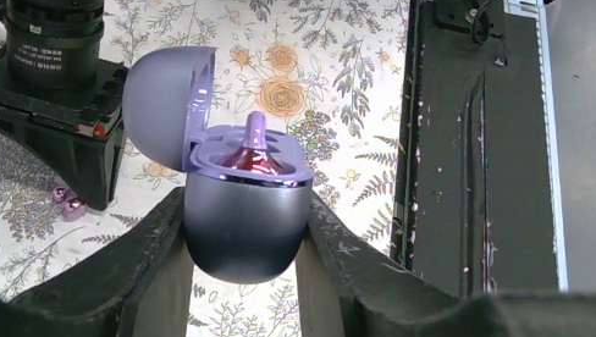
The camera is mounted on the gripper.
Input: If I'm looking through this camera, how far away is the spot at (230, 159)?
1: 0.8 inches
2: 4.2 inches
3: 1.4 inches
4: 2.4 inches
Output: 2
Input: What is the depth value of the spot at (213, 165)?
1: 7.4 inches
2: 4.1 inches
Output: 2
Input: Give me the difference in range between the spot at (324, 44) and the spot at (254, 160), the first being farther.
1: 21.4 inches
2: 15.3 inches
Output: 2
